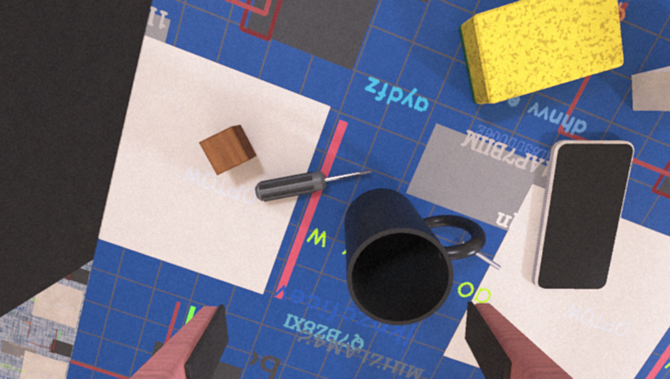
For the fingers to point straight at the block at [227, 148], how much horizontal and vertical travel is needed, in centimetres?
left 9.3, up 3.8
Is point [408, 136] sitting left or right of the fingertips?
right
How far is it from the fingertips to the hex key at [486, 259], in centimetres?
24.7
Lateral offset direction of the screwdriver at [296, 185] relative to the TCP: left or right?
left
which one closer to gripper, the phone at [581, 214] or the mug at [400, 260]?
mug
Robot, how far up or down in your own frame do you need to shift to line up with the sponge at [539, 46], in centimetres?
up 11.5
Is point [617, 136] positioned less than 10 cm from the arm's fingertips? Answer yes or no.
No
vertical offset, wrist-cam image, gripper line to the screwdriver at [296, 185]
Give it in centimetres.
up 0.5
